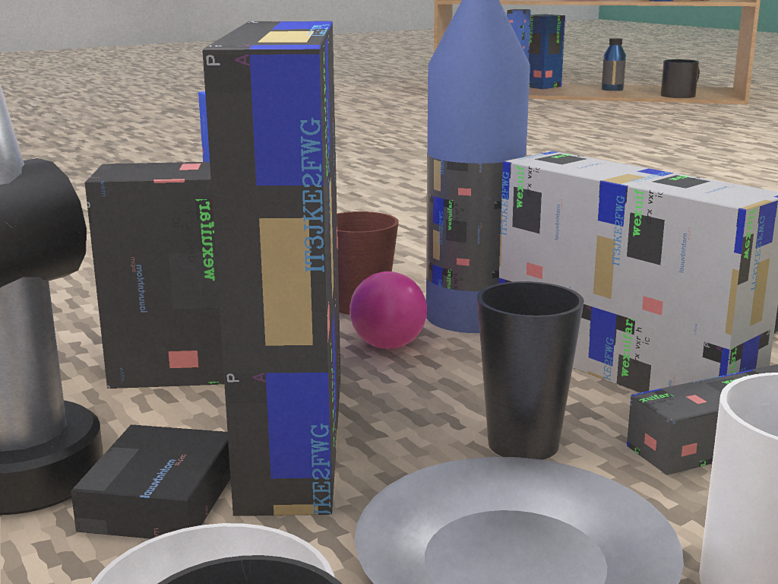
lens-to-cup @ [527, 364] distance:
24.8 inches.
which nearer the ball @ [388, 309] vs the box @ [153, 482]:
The box.
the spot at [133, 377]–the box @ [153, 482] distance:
8.1 inches.
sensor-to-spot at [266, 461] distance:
23.0 inches.
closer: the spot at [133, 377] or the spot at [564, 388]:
The spot at [564, 388].
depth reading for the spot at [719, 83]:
98.4 inches.
